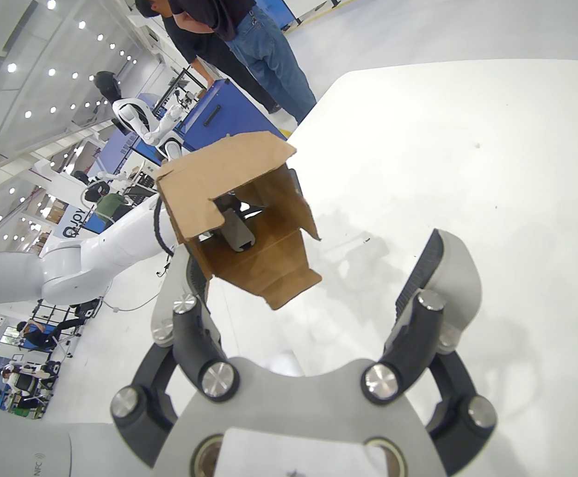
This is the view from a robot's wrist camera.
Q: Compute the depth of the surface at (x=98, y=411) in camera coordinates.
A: Somewhere near 233 centimetres.
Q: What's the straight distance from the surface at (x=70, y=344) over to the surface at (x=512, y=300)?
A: Roughly 601 centimetres.
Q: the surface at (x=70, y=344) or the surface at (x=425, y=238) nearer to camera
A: Should be the surface at (x=425, y=238).
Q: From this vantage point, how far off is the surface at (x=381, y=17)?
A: Looks like 222 centimetres.
